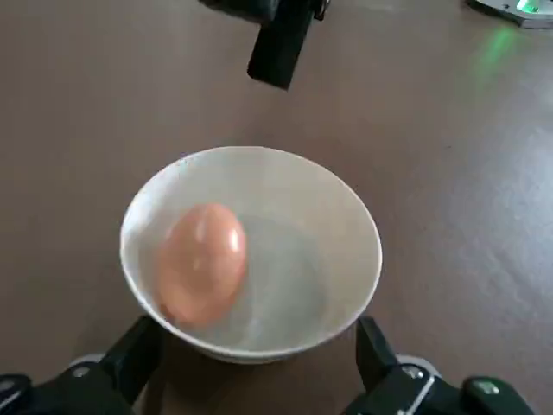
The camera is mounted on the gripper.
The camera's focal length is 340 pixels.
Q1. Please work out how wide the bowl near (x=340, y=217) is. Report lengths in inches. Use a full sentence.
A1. The bowl near (x=340, y=217) has a width of 4.5 inches.

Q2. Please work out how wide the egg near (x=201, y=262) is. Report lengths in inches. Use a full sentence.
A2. The egg near (x=201, y=262) has a width of 1.7 inches.

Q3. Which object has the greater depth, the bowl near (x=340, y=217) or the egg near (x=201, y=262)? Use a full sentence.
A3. From the camera's viewpoint, the farther of the bowl near (x=340, y=217) and the egg near (x=201, y=262) is the bowl.

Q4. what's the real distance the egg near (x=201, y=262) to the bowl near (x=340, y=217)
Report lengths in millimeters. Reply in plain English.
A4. Straight-line distance, the egg near (x=201, y=262) to the bowl near (x=340, y=217): 79 millimeters.

